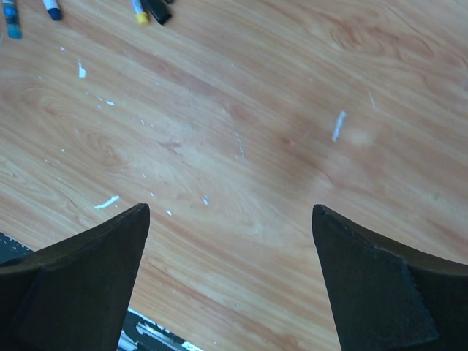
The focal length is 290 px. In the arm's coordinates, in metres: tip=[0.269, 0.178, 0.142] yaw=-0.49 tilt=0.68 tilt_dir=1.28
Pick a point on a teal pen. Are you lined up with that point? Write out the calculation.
Teal pen: at (12, 14)
Spot straight below the gripper: (246, 167)
Error right in the image ≈ -0.229 m
Error up in the image ≈ 0.144 m
Image right, in the arm's axes = (cos(yaw), sin(yaw)) = (cos(-0.49), sin(-0.49)) = (0.882, -0.471)
Image up, in the arm's axes = (-sin(yaw), cos(yaw)) = (0.471, 0.882)
Move = error right × image right + error up × image up = -0.229 × (0.882, -0.471) + 0.144 × (0.471, 0.882) = (-0.134, 0.235) m
New position = tip + move = (0.269, 0.178) + (-0.134, 0.235) = (0.135, 0.413) m
Length of the move = √((-0.134)² + 0.235²) = 0.271 m
Lined up (within 0.02 m)? 0.271 ≥ 0.02, so no
